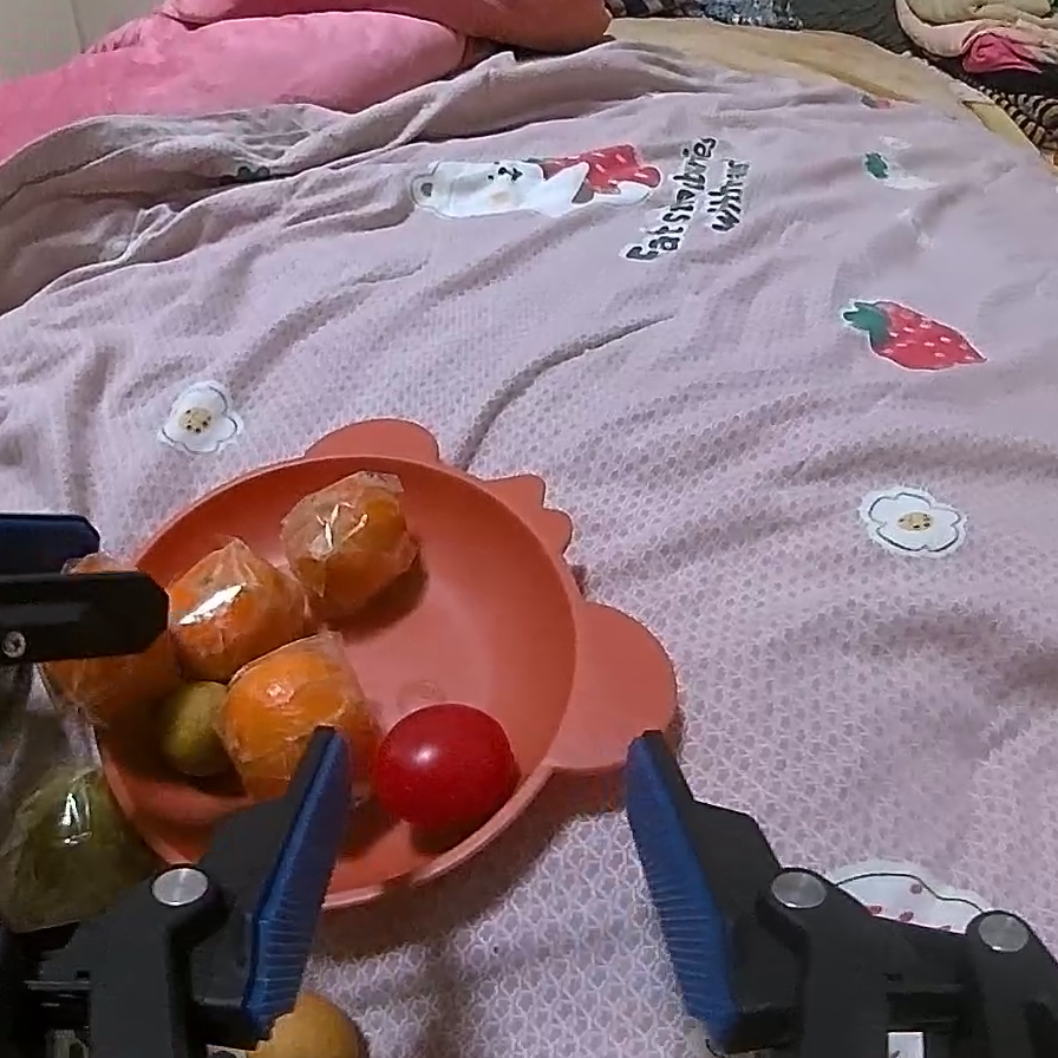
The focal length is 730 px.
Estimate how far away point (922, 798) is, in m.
0.15
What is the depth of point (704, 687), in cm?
17.5
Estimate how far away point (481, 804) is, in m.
0.15
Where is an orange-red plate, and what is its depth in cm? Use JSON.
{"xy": [496, 596], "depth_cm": 20.3}
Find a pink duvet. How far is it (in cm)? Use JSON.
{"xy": [307, 53], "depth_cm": 53.8}
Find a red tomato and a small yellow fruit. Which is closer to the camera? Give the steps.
Red tomato: pixel (445, 768), depth ≈ 15.1 cm
Small yellow fruit: pixel (307, 1051), depth ≈ 12.5 cm
Compare the depths: 12.5 < 15.1
Closer to the camera: small yellow fruit
